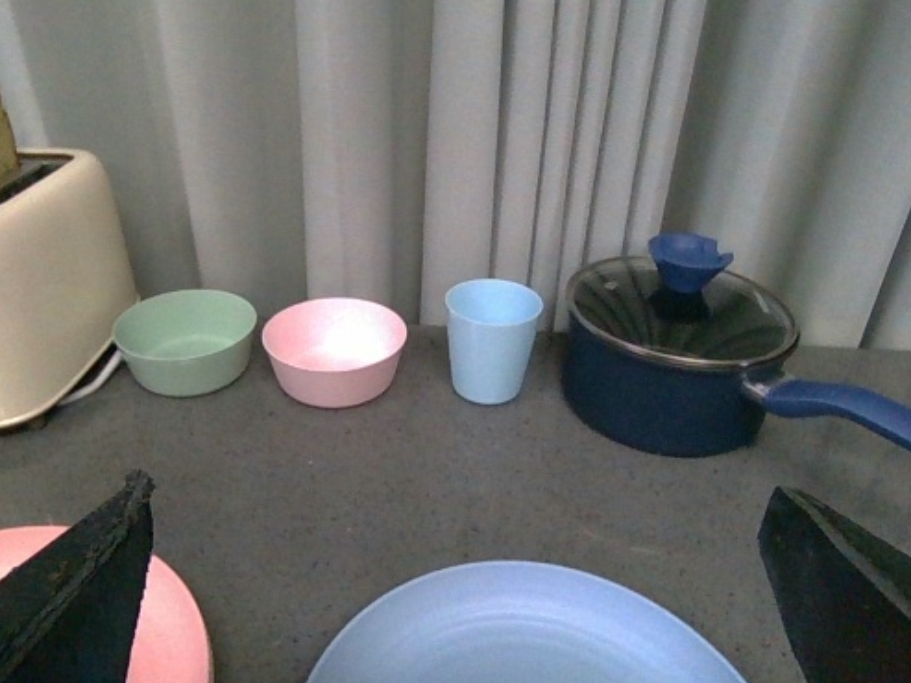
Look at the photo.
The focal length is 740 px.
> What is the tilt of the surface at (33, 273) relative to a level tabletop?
87°
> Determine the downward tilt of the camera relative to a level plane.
30°
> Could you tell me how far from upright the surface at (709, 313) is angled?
86°
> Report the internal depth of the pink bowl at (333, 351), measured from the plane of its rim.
1.6in
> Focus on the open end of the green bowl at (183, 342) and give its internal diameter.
4.4in
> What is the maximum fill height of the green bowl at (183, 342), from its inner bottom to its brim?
1.4in
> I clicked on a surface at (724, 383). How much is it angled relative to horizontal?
87°
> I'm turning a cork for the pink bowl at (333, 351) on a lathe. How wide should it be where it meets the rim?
4.2in
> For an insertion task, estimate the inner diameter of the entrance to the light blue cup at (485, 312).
2.9in
